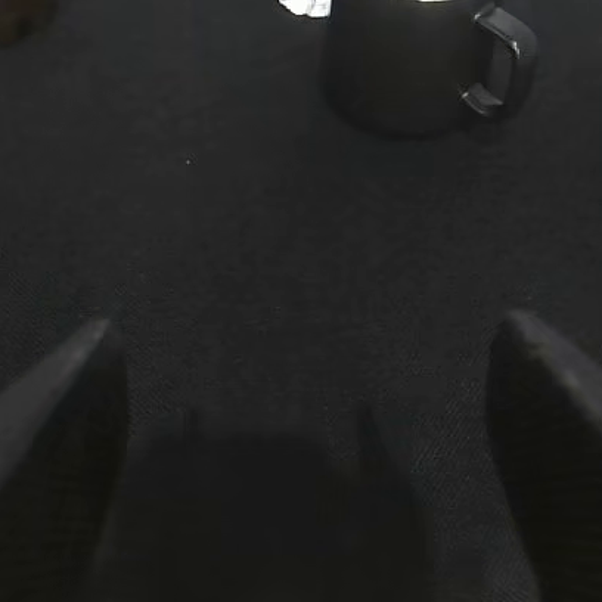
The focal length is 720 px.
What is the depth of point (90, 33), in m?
0.402
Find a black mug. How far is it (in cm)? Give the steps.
Position in the image: (422, 18)
Opposite edges: (329, 19), (515, 19)
Size in the image = 515 - 329 = 186 px
Real size ≈ 8.4 cm
Distance from the camera = focal length * real size / size in the image = 720 * 8.4 / 186 = 32.5 cm
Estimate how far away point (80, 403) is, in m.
0.093
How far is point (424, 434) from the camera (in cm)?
26.8
